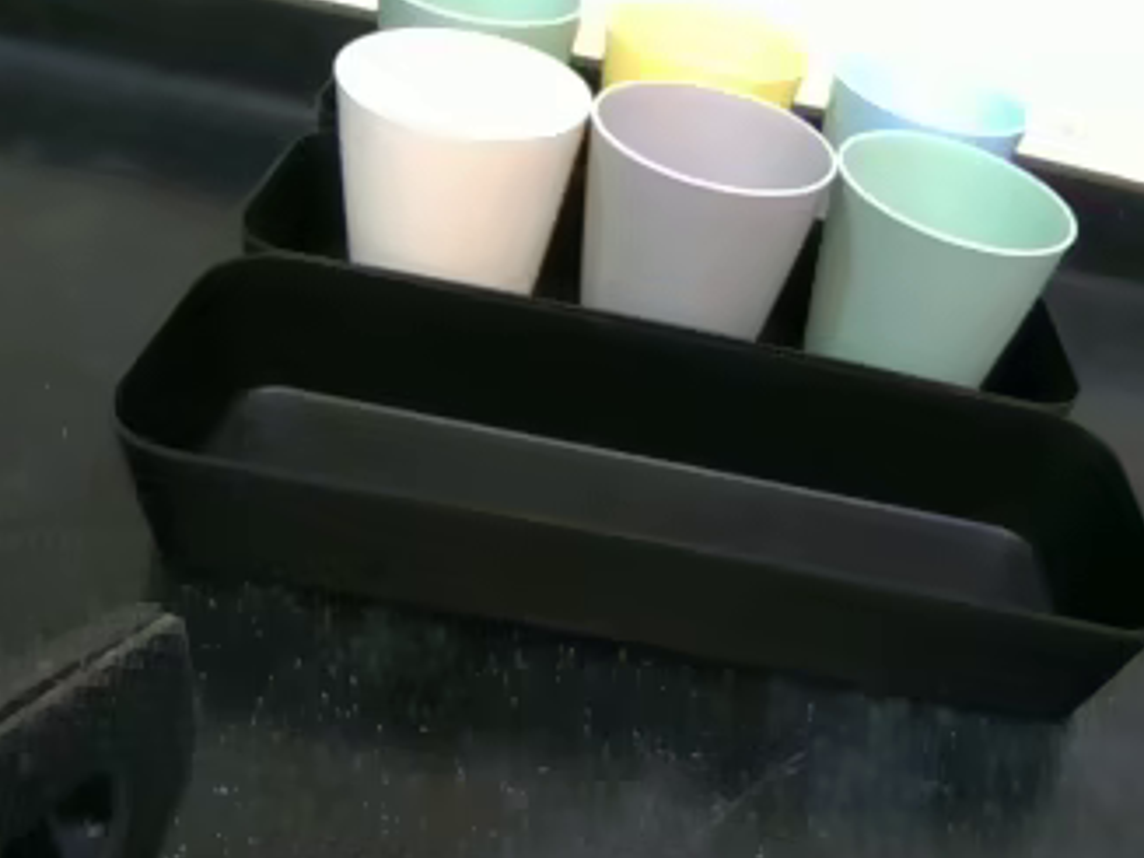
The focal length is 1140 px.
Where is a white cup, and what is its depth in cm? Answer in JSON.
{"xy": [505, 141], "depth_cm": 31.6}
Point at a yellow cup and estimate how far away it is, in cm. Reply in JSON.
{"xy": [676, 43], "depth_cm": 40.7}
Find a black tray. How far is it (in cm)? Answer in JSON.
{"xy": [460, 450], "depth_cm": 33.5}
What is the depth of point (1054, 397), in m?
0.366
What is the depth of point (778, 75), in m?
0.408
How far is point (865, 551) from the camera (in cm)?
33.7
